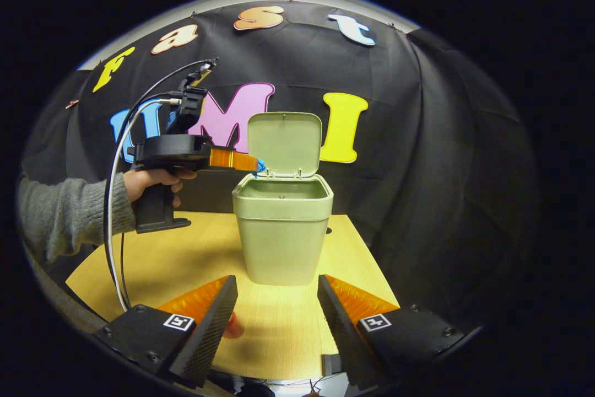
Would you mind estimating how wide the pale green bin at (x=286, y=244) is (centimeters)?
18.1 centimeters
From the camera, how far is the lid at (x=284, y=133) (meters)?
0.421 meters
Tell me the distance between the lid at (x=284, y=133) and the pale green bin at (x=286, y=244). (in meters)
0.305 meters
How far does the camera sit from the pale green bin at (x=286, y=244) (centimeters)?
34.6 centimeters
